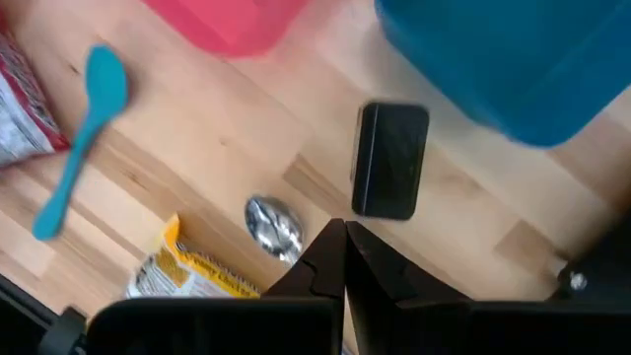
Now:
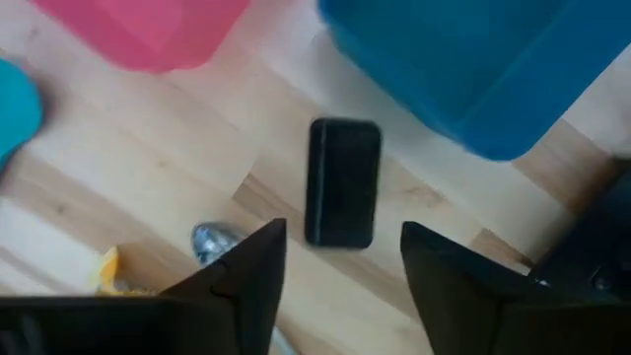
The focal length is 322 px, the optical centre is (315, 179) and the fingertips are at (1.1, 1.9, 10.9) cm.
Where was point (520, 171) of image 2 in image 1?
[555, 161]
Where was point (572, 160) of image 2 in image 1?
[613, 152]
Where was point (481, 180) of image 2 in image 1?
[519, 171]
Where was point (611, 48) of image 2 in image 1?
out of view
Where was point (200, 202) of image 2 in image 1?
[253, 178]
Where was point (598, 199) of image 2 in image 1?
out of view
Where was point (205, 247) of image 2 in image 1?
[257, 217]
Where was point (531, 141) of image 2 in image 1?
[570, 132]
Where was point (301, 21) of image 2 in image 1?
[354, 16]
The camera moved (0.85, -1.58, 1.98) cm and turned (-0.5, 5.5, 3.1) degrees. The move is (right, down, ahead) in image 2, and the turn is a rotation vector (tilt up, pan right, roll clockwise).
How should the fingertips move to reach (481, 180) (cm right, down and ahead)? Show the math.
Same point in image 1: (519, 171)
Lens distortion: small
Corrected for the turn = (519, 171) rotated by (0.5, -5.5, -3.1) degrees = (477, 159)
Disparity in y = 159 − 180 = -21 px
Pixels from centre = 159 − 179 = -20 px
Depth = (focal length × move down − pixels from centre × move ahead) / disparity = (322 × (-1.58) − (-20) × 1.98) / (-21) = (-508.76 − (-39.6)) / (-21) = -469.16 / (-21) = 22.3 cm
Right of the camera = (x − centre x) × depth / focal length = (481 − 315) × 22.3 / 322 = 11.5 cm
Down from the camera = (y − centre y) × depth / focal length = (180 − 179) × 22.3 / 322 = 0.1 cm
From the fingertips = (right, down, depth) − fingertips = (11.5, 0.1, 22.3) − (1.1, 1.9, 10.9) = (10.4, -1.8, 11.4) cm
Would the fingertips close on that exact spot? no
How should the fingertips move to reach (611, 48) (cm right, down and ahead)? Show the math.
Same point in image 1: out of view, so can't triangulate
Estimated depth ≈ 14.6 cm
Right of the camera ≈ 13.6 cm
Down from the camera ≈ -6.0 cm
From the fingertips = (right, down, depth) − fingertips = (13.6, -6.0, 14.6) − (1.1, 1.9, 10.9) = (12.5, -7.9, 3.7) cm
Would the fingertips close on that exact spot? no
